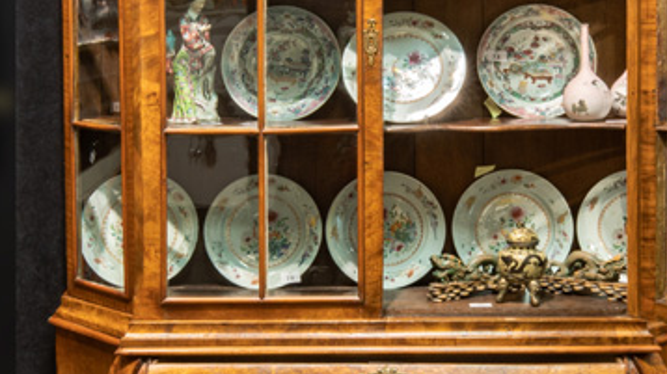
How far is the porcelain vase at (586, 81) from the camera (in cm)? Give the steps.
Opposite edges: (586, 24), (585, 121)
Actual size: about 19.7 cm
Size in pixels = sqrt((586 - 585)^2 + (121 - 24)^2) = 97 px
Focal length: about 1310 px
Distance = focal length * actual size / size in pixels = 1310 * 19.7 / 97 = 266.1 cm
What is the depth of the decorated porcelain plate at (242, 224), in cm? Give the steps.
Opposite edges: (204, 231), (322, 231)
Actual size: about 23.5 cm
Size in pixels = 322 - 204 = 118 px
Distance = focal length * actual size / size in pixels = 1310 * 23.5 / 118 = 260.9 cm
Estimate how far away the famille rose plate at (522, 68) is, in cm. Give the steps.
Opposite edges: (530, 4), (530, 118)
Actual size: about 24.2 cm
Size in pixels = 118 - 4 = 114 px
Distance = focal length * actual size / size in pixels = 1310 * 24.2 / 114 = 278.1 cm
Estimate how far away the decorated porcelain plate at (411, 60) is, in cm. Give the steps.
Opposite edges: (340, 65), (467, 65)
Actual size: about 26.6 cm
Size in pixels = 467 - 340 = 127 px
Distance = focal length * actual size / size in pixels = 1310 * 26.6 / 127 = 274.4 cm
